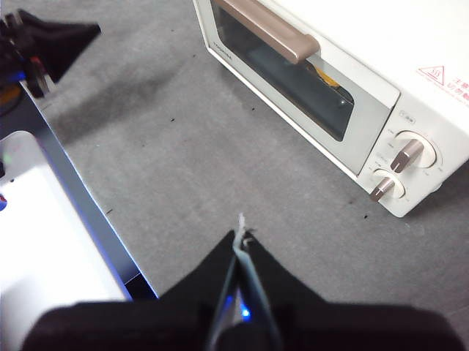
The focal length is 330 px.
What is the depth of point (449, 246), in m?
0.38
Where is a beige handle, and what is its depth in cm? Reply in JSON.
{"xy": [295, 45], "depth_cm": 27.6}
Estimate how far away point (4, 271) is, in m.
0.42
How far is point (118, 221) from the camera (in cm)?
43.1
